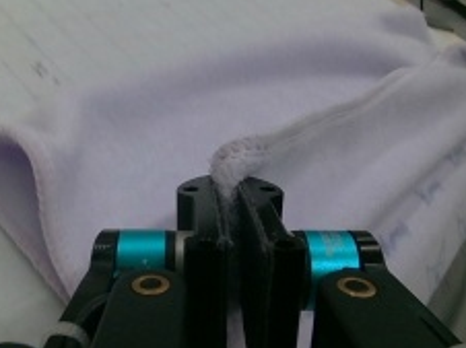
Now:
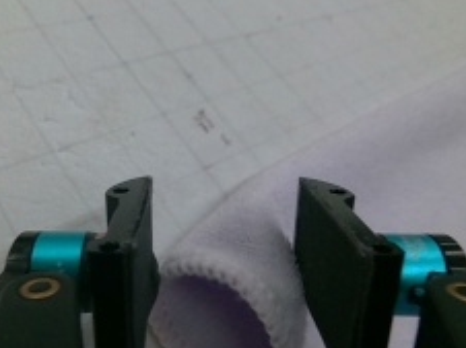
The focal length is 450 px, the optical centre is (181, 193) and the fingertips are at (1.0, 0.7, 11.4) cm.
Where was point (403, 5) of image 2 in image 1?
out of view
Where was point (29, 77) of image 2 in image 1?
out of view
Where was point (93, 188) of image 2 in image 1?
out of view
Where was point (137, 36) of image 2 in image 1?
out of view
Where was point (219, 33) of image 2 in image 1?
[63, 13]
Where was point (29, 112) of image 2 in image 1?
out of view
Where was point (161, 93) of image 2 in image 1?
[6, 51]
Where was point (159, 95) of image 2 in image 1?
[4, 52]
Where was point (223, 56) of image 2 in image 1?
[64, 28]
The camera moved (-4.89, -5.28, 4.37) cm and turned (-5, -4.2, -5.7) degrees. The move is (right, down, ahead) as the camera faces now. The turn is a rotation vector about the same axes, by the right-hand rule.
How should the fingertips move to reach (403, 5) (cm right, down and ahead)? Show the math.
In image 1: out of view, so can't triangulate
Depth by eye ≈ 25.5 cm
Right of the camera ≈ 12.7 cm
Down from the camera ≈ -10.8 cm
Offset = (right, down, depth) − fingertips = (12.7, -10.8, 25.5) − (1.0, 0.7, 11.4) = (11.7, -11.5, 14.1) cm
Is that point where the fingertips would close? no
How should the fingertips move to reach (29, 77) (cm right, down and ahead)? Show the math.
In image 1: out of view, so can't triangulate
Depth by eye ≈ 13.6 cm
Right of the camera = (x − centre x) × depth / focal length = (29 − 181) × 13.6 / 450 = -4.6 cm
Down from the camera = (y − centre y) × depth / focal length = (77 − 193) × 13.6 / 450 = -3.5 cm
Offset = (right, down, depth) − fingertips = (-4.6, -3.5, 13.6) − (1.0, 0.7, 11.4) = (-5.6, -4.2, 2.2) cm
Is that point where the fingertips would close? no
